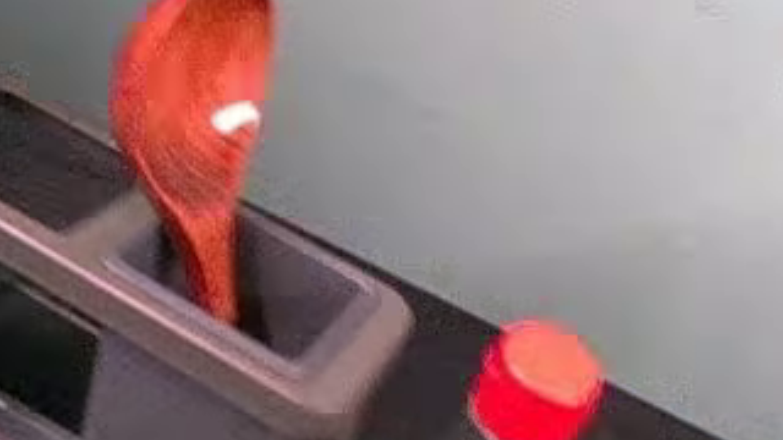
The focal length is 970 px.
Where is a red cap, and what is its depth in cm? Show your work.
Position in the image: (541, 382)
Endpoints: (482, 370), (596, 408)
Apparent size = √((596 - 482)² + (408 - 370)²) = 120 px
True size ≈ 3.1 cm
Depth = focal length × true size / apparent size = 970 × 3.1 / 120 = 25.1 cm
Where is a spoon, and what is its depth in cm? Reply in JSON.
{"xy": [187, 94], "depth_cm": 25.5}
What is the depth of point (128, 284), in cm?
24.9
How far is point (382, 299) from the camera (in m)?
0.276
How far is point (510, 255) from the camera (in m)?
0.884
